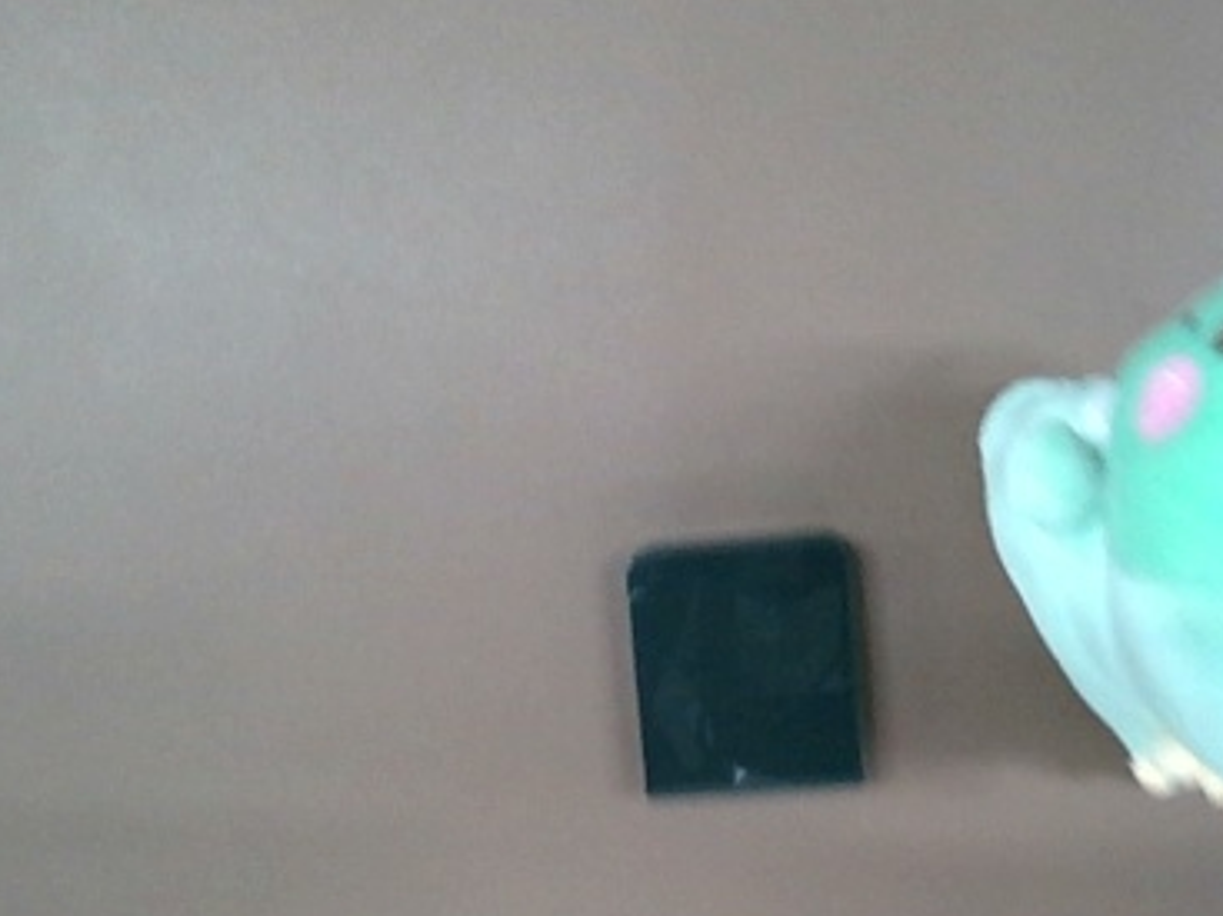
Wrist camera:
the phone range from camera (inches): 17
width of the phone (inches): 3
